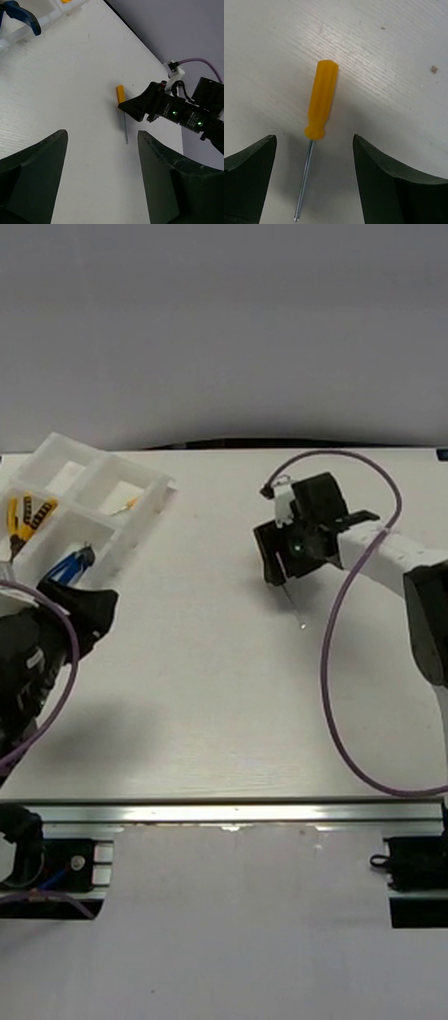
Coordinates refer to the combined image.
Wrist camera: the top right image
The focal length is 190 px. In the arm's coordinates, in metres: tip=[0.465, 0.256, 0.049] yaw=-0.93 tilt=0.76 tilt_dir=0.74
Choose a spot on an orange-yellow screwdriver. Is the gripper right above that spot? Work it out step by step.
Orange-yellow screwdriver: pixel (322, 99)
Spot straight below the gripper: (316, 135)
Gap right in the picture ≈ 0.006 m
Gap up in the picture ≈ 0.031 m
Picture right, in the arm's axes = (cos(yaw), sin(yaw)) = (cos(-0.93), sin(-0.93)) = (0.598, -0.802)
Picture up, in the arm's axes = (-sin(yaw), cos(yaw)) = (0.802, 0.598)
Move = gap right × picture right + gap up × picture up = 0.006 × (0.598, -0.802) + 0.031 × (0.802, 0.598) = (0.028, 0.014) m
Target = tip + move = (0.465, 0.256) + (0.028, 0.014) = (0.493, 0.270) m
Length of the move = √(0.028² + 0.014²) = 0.031 m
Lined up (within 0.02 m)? 0.031 ≥ 0.02, so no
